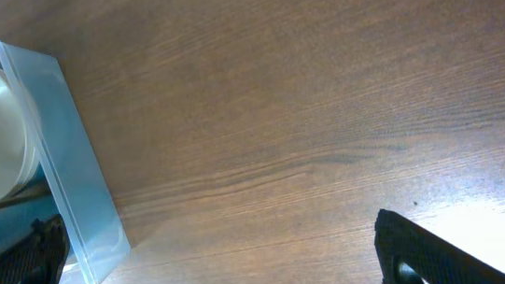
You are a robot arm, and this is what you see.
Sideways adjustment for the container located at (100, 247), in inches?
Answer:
The arm's lateral step to align the jaws with the container located at (100, 247) is 5.3 inches left.
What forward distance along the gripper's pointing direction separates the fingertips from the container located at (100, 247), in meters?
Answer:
Measured along the approach axis, the fingertips are short of the container located at (100, 247) by 0.188 meters.
